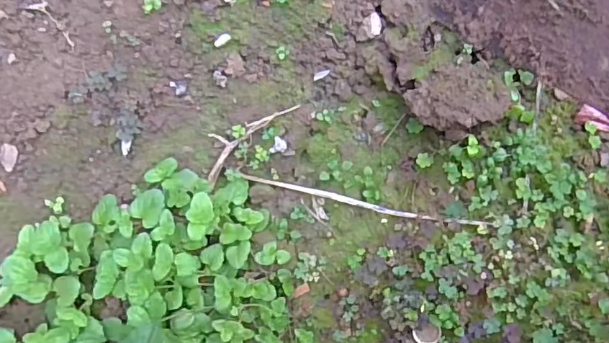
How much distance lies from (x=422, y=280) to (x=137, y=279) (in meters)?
0.300

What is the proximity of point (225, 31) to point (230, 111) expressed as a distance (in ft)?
0.273

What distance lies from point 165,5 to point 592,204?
1.630ft

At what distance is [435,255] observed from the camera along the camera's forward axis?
517mm

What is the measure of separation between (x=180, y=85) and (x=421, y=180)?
0.938 ft

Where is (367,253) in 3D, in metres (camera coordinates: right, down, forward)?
(0.070, 0.090, 0.537)

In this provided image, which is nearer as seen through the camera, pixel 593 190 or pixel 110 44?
pixel 593 190

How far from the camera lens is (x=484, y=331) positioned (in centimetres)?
49.7

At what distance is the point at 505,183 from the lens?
50.3cm

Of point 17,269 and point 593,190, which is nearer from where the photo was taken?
point 593,190

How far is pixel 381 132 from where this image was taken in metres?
0.557

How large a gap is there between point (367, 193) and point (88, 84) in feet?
1.065

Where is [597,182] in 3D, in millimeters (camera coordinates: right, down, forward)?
(304, 11, 483)

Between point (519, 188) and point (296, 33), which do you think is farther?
point (296, 33)

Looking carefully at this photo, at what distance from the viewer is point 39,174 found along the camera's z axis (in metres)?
0.627

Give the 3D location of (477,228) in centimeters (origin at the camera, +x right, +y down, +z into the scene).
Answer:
(18.5, 6.0, 51.0)

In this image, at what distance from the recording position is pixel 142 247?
0.538m

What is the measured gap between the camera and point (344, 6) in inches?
20.82

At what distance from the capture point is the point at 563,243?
1.562ft

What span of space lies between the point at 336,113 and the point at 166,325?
298 mm

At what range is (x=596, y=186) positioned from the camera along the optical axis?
0.485 m
